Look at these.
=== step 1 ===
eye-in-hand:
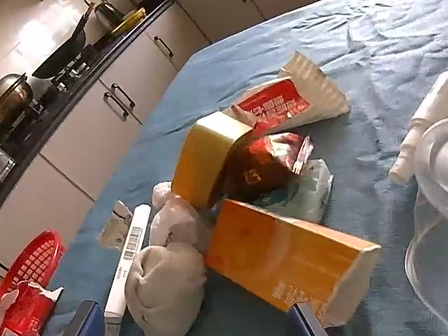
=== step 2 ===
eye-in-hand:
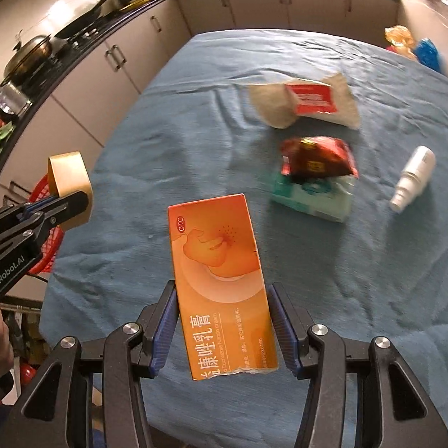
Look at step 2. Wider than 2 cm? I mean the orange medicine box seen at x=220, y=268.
Yes

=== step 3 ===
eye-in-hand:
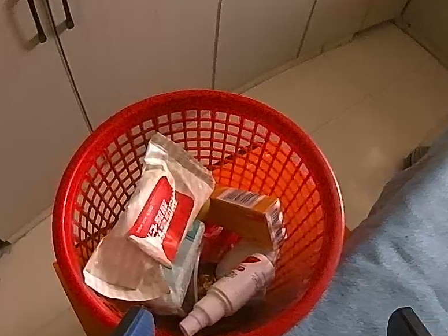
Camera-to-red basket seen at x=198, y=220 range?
Approx. 28 cm

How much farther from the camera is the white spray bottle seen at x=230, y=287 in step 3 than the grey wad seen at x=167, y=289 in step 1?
8 cm

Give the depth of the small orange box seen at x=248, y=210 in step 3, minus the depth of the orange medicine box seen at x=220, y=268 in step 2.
20 cm

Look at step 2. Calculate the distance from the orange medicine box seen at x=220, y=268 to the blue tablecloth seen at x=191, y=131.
Approx. 21 cm

